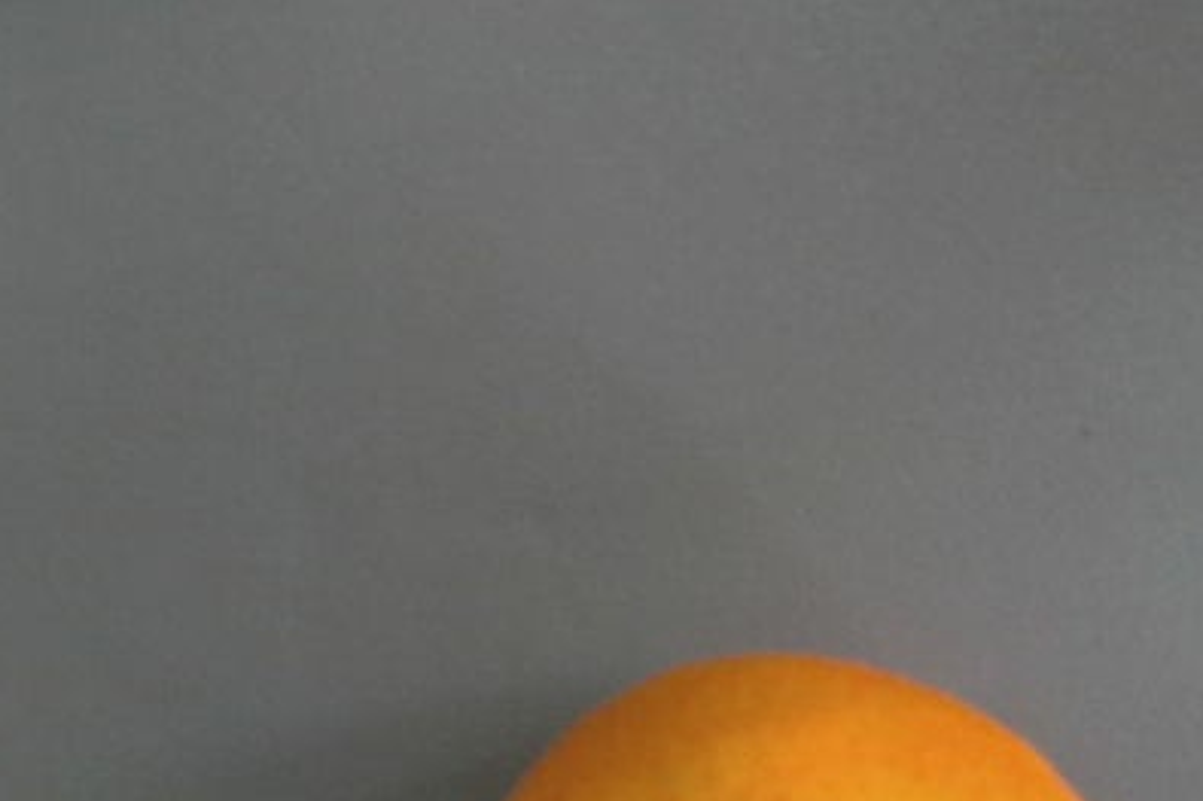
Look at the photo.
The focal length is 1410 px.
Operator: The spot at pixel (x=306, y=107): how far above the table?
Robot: 0.0cm.
